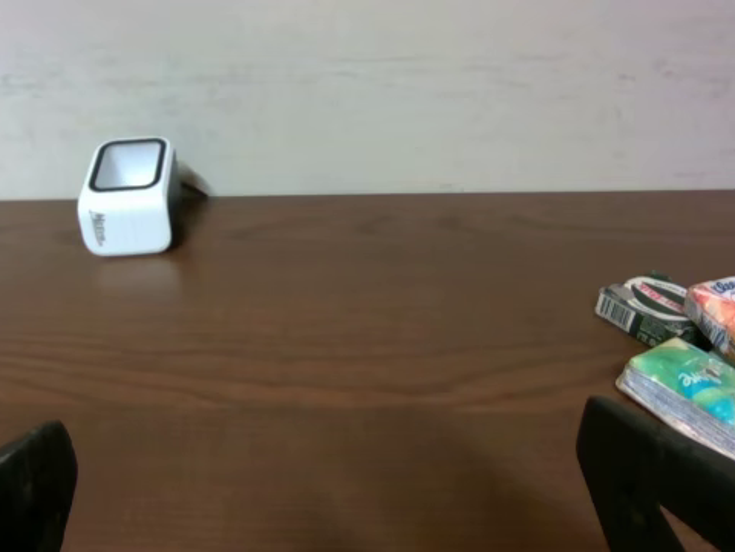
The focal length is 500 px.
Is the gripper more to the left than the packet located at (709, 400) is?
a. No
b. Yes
b
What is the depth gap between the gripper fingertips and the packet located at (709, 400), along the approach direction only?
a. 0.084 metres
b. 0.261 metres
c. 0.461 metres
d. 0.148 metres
d
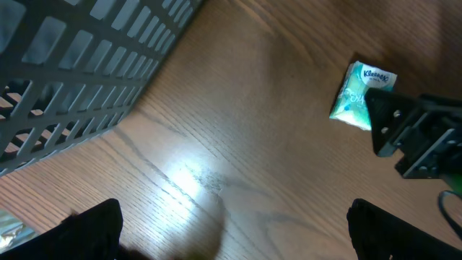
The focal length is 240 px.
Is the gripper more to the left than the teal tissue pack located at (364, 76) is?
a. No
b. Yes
b
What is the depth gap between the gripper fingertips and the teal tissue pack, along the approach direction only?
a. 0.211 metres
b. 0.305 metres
a
